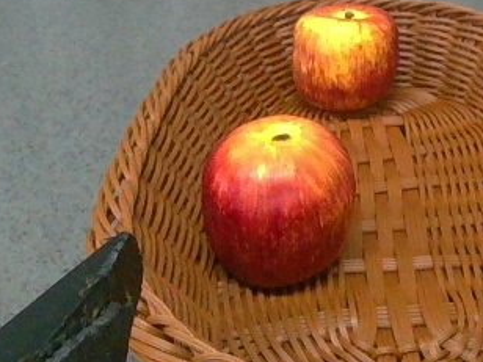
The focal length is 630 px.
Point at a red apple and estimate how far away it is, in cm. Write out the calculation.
Position in the image: (345, 46)
Opposite edges: (292, 57), (397, 57)
Apparent size = 397 - 292 = 105 px
Real size ≈ 6.6 cm
Depth = focal length * real size / apparent size = 630 * 6.6 / 105 = 39.6 cm
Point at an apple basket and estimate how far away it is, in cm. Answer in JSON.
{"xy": [482, 325], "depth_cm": 25.8}
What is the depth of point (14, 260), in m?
0.311
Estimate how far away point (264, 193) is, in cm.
25.0
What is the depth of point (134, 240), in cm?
9.8
